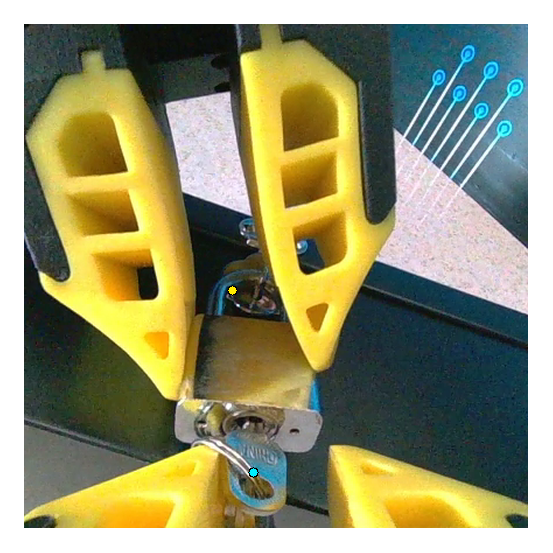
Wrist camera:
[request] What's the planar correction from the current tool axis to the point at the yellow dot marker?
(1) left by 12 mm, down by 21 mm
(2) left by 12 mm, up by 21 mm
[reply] (2) left by 12 mm, up by 21 mm
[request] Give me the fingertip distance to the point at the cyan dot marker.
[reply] 7 mm
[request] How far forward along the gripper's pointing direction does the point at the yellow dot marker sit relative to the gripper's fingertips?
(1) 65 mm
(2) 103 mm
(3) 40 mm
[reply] (3) 40 mm
